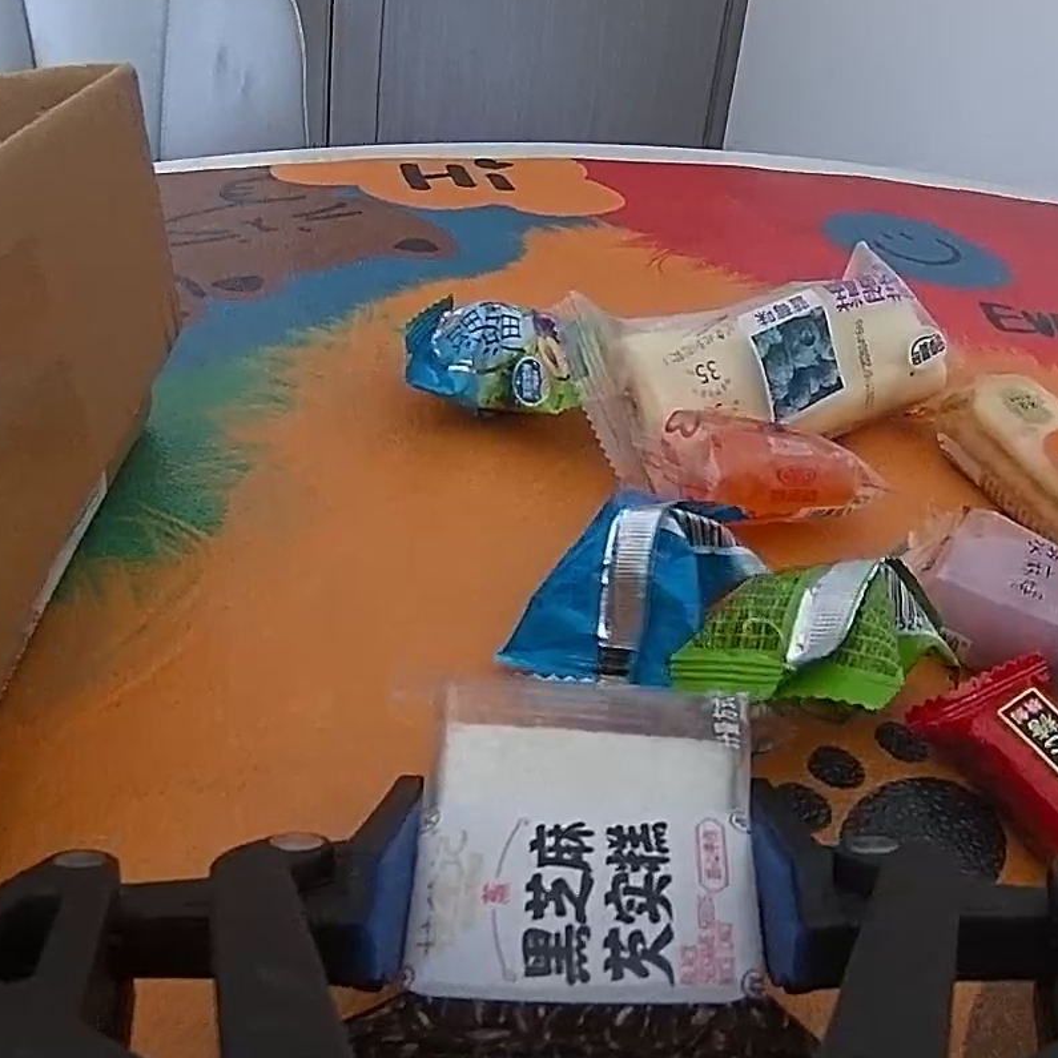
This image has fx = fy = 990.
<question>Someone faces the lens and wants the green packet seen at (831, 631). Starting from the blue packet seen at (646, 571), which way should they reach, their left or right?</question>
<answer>left</answer>
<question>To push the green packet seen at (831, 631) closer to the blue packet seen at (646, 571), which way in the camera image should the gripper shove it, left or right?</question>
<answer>left</answer>
